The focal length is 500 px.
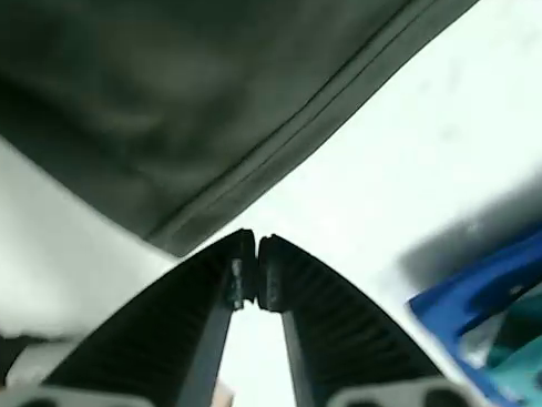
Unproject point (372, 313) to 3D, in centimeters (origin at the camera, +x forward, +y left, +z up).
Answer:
(10.1, -2.1, -2.2)

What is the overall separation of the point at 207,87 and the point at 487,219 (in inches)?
4.90

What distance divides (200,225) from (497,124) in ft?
0.410

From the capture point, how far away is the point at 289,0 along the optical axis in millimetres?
165

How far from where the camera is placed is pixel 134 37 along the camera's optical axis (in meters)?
0.174

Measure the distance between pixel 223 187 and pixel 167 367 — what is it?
11.9 centimetres

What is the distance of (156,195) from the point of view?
21.1 cm

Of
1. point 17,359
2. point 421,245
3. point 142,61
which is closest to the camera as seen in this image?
point 142,61

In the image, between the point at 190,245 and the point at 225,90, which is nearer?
the point at 225,90

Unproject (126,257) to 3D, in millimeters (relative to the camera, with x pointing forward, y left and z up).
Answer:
(229, 65, -24)

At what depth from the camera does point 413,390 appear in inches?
3.07

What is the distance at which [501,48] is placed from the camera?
0.548 ft

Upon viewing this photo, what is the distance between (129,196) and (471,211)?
5.58 inches

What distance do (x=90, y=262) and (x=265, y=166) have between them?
97 mm

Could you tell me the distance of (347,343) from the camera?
0.095 m

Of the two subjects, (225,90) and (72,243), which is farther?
(72,243)

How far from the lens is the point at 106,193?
210 millimetres

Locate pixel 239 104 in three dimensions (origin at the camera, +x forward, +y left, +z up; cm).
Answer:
(18.5, 1.2, 3.7)

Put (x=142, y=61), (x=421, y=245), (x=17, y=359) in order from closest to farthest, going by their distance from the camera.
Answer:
(x=142, y=61) → (x=421, y=245) → (x=17, y=359)

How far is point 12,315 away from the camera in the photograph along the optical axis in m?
0.255

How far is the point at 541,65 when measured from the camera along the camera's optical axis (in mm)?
169

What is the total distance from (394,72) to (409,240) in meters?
0.075
